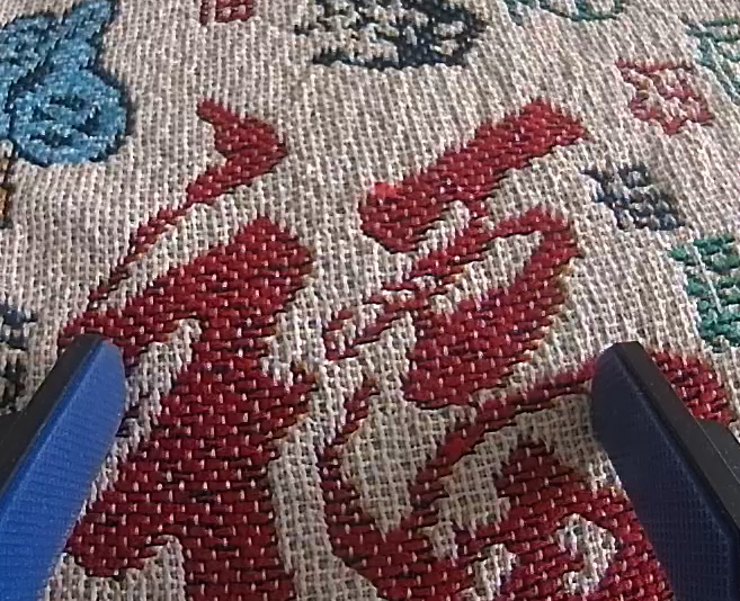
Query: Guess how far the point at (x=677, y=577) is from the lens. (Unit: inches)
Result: Roughly 3.1 in.
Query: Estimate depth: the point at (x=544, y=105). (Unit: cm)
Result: I'd say 14.8 cm.
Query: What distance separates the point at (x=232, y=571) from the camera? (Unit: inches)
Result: Around 4.0 in.
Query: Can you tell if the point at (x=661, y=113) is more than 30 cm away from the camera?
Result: No
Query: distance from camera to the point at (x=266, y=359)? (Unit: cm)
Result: 12.0 cm.
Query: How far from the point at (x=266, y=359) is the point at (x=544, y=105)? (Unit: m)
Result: Just about 0.083 m.
